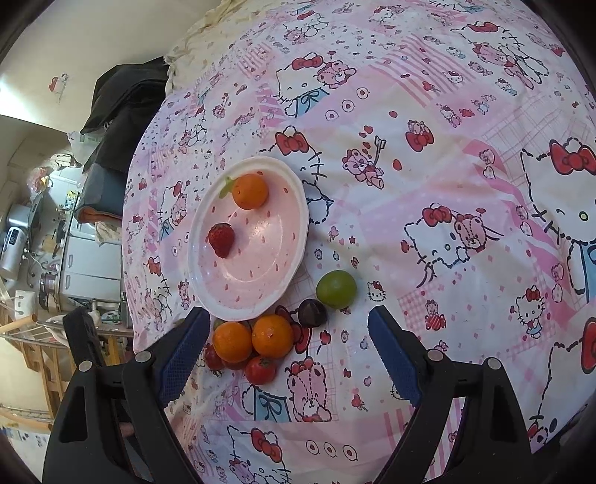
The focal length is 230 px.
Q1. distance from camera to the spot at pixel (344, 172)? No need to be exact. Reply in plain English.
A1. About 21 cm from the camera.

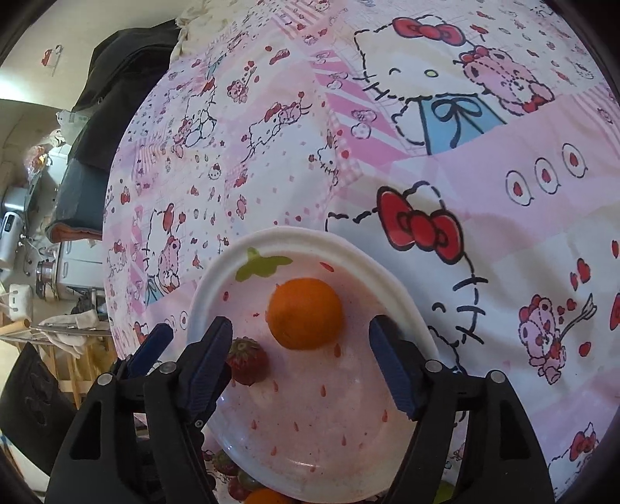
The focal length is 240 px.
Q2. distance from camera to the spot at pixel (296, 224)? No need to be exact. Reply in plain English.
A2. About 14 cm from the camera.

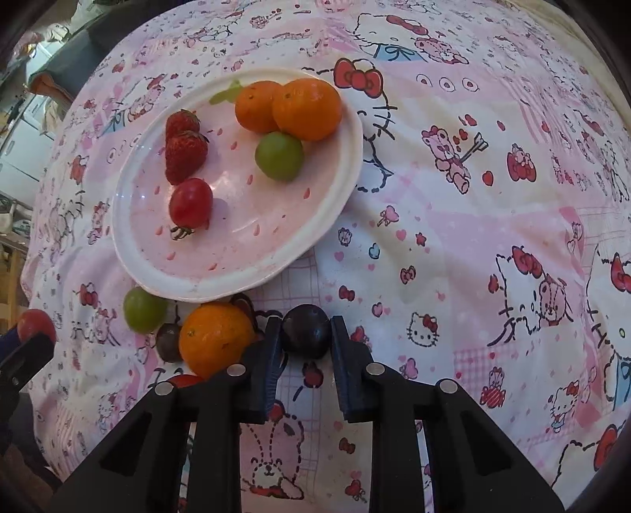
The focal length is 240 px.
Q3. distance from camera to the spot at pixel (339, 442)? No need to be exact. Reply in plain English.
A3. About 9 cm from the camera.

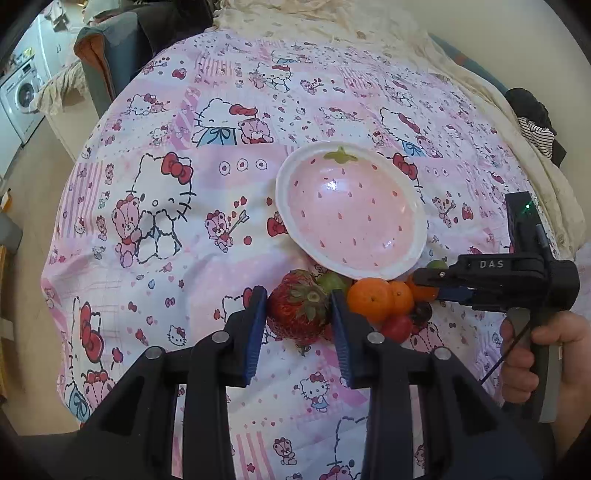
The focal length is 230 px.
Q4. distance from camera to the spot at pixel (198, 333)? No need to be exact. Reply in plain English.
A4. About 17 cm from the camera.

